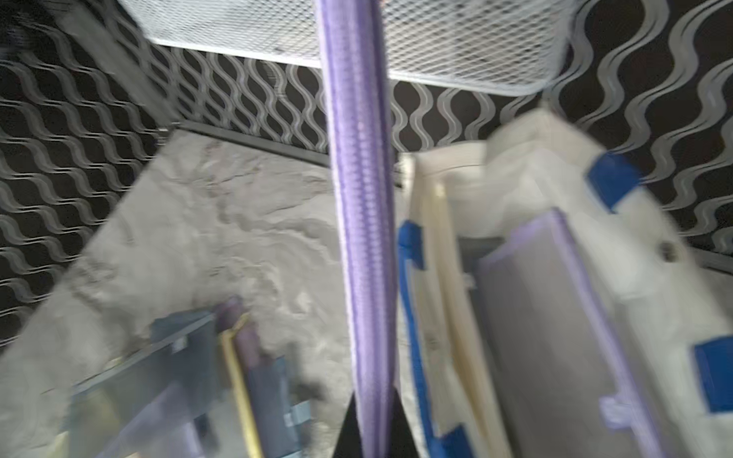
the point at (465, 447) depth value	23cm
lens-to-point at (227, 343) distance	51cm
deeper of the point at (2, 128) and the point at (572, 64)	The point at (2, 128)
the point at (265, 304) distance from lens	53cm
the point at (614, 54) depth from viewpoint	30cm
sensor-to-point at (291, 342) distance	50cm
